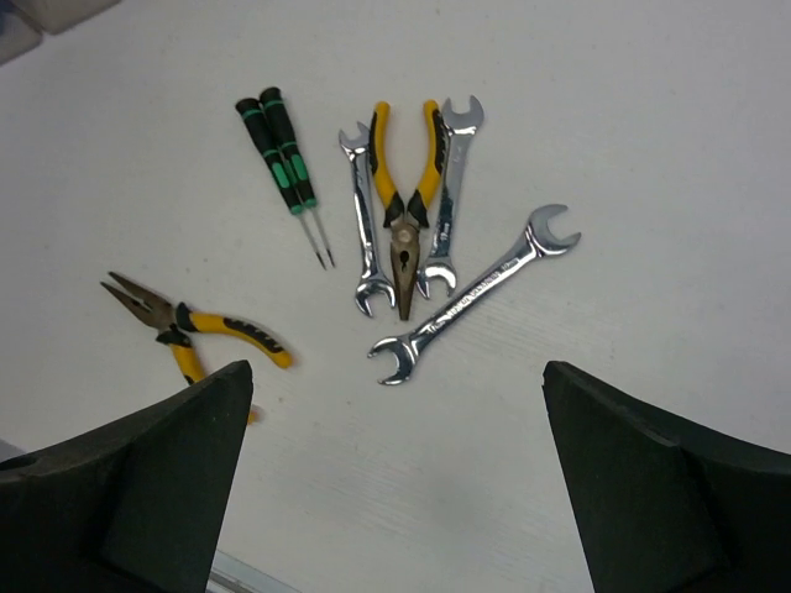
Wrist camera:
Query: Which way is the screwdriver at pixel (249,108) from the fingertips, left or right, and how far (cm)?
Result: For the screwdriver at pixel (249,108): 11.2 cm left.
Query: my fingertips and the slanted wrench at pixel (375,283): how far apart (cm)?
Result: Around 20.9 cm to the slanted wrench at pixel (375,283).
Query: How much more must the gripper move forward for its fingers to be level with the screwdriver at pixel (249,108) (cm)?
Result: 27.3 cm or so.
